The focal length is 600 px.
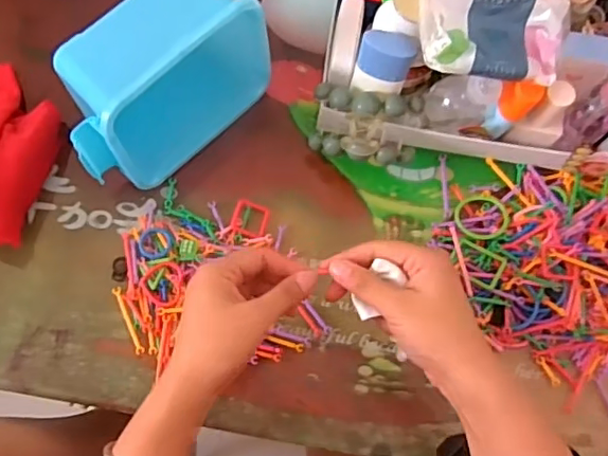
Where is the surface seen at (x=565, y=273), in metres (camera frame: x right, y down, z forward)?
(0.229, 0.042, 0.540)

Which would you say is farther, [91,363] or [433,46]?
[91,363]

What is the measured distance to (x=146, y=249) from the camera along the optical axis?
0.54 m

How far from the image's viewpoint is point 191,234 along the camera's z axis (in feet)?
1.80

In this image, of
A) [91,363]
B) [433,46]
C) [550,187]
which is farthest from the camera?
[550,187]

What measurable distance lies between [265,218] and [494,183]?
0.723 ft

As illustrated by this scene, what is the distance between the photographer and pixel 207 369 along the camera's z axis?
0.38 meters

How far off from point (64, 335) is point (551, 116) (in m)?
0.47

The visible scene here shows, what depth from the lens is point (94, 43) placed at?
489 millimetres

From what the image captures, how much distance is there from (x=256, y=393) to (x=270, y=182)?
0.674 ft

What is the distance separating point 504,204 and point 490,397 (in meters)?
0.24

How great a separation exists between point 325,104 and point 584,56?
223mm

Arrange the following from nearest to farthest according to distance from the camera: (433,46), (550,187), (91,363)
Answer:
(433,46) < (91,363) < (550,187)

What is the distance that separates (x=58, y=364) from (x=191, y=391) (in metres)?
0.20

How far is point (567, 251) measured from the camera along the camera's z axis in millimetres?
544

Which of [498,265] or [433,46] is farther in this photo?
[498,265]

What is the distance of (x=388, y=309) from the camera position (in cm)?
40.8

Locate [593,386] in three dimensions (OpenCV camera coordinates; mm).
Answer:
(251, 140, 528)

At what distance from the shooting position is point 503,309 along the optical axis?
537 millimetres

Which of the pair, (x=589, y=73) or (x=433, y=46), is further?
(x=589, y=73)

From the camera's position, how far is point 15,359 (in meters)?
0.51

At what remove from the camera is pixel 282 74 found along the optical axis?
24.07 inches

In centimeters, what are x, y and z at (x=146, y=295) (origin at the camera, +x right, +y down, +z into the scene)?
(-14.2, 6.2, 52.8)
